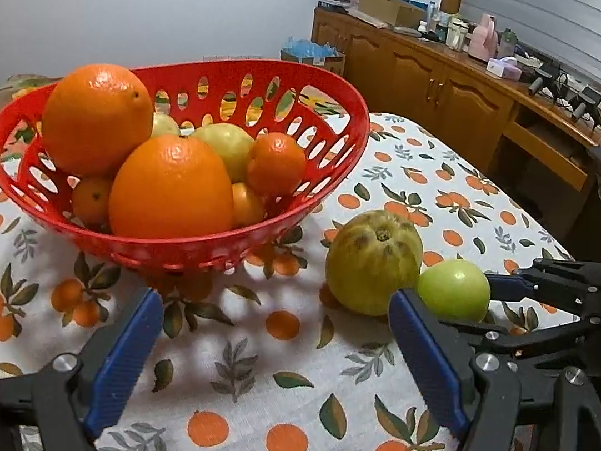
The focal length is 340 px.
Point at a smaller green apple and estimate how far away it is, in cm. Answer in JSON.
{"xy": [455, 289], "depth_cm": 17.3}
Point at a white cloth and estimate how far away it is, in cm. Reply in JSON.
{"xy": [259, 421], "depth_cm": 14.9}
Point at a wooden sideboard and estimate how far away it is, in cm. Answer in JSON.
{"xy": [436, 82], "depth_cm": 135.5}
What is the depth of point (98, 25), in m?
1.620
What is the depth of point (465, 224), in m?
0.294
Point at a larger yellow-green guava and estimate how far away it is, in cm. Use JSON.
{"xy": [371, 262], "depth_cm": 17.5}
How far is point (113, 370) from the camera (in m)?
0.073
